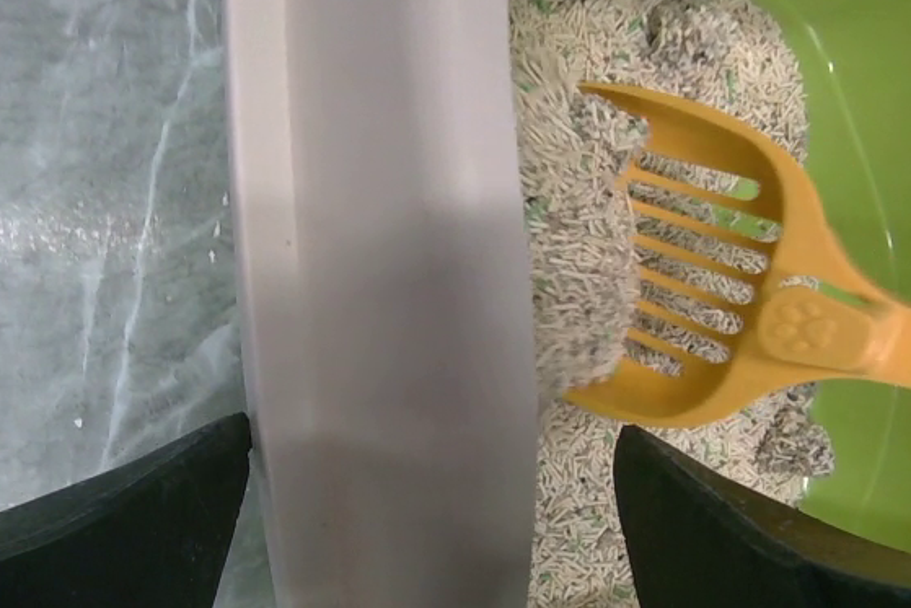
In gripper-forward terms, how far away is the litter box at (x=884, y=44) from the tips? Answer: Roughly 18.4 cm.
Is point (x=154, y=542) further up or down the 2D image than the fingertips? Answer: In the 2D image, point (x=154, y=542) appears further down.
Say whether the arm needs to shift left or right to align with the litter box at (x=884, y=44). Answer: Right, judging by the image.
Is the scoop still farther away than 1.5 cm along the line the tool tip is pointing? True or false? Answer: true
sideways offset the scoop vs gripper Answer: Around 9.8 cm right.
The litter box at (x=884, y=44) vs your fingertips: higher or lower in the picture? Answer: The litter box at (x=884, y=44) is higher in the picture.
